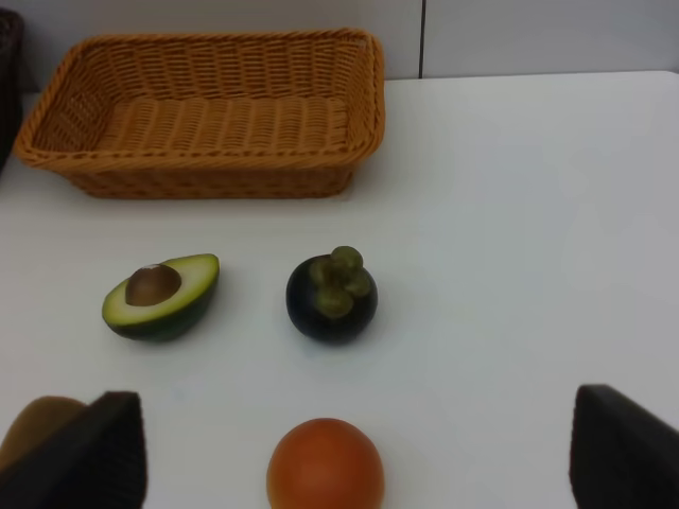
Question: In the wrist camera, up or down from the end effector centerline, how far is the orange-yellow fruit?
Answer: 0.152 meters down

Question: Find the depth of the mangosteen.
Answer: 0.413 meters

Question: What side-to-side motion aligns the claw with the light orange basket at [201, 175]?
Answer: 0.116 meters to the left

Question: To line the hand up with the kiwi, how far left or right, and how far up or down?
Answer: 0.173 meters to the left / 0.152 meters down

Question: The orange-yellow fruit is to the right of the end effector, true? Answer yes or no.
Answer: no

Question: Looking down the gripper's axis, how far ahead of the tips is the kiwi?
Answer: 0.202 meters

